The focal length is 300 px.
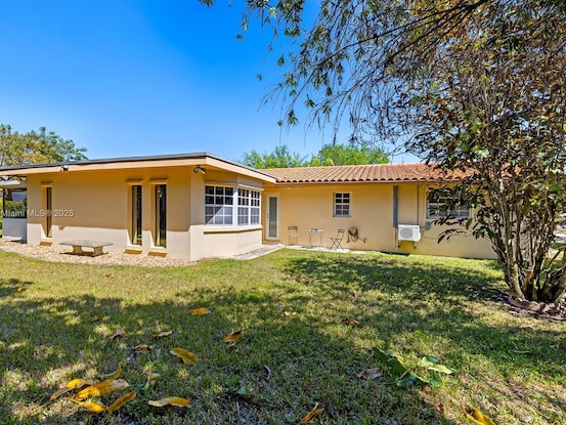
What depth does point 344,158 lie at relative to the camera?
140 ft

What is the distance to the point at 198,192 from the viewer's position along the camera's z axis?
1000 cm

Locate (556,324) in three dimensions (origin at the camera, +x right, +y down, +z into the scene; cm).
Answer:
(429, 176, 488)

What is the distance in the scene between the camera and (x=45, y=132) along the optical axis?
1076 inches

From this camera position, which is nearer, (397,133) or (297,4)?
(297,4)

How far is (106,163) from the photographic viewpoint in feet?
32.8

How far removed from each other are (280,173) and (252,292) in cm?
1119

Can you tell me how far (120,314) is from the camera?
15.0 ft

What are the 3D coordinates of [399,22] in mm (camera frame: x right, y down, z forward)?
(1516, -2487, 3981)

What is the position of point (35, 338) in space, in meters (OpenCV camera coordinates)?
(-3.12, 1.58, 3.61)

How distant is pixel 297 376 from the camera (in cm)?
298

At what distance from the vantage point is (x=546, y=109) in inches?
204

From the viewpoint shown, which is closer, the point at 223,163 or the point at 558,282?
the point at 558,282

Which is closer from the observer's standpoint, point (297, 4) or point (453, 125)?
point (297, 4)

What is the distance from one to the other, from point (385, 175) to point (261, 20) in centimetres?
1058

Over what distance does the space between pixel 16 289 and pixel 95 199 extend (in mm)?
6036

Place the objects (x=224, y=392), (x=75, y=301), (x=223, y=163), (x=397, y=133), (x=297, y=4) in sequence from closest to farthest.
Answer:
(x=224, y=392)
(x=297, y=4)
(x=75, y=301)
(x=397, y=133)
(x=223, y=163)

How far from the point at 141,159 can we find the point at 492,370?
9.85 metres

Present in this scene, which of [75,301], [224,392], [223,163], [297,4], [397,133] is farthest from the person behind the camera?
[223,163]

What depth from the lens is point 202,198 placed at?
33.4 ft

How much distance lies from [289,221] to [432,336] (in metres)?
11.0

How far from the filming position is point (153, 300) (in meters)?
5.42

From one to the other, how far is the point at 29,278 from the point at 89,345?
500 centimetres
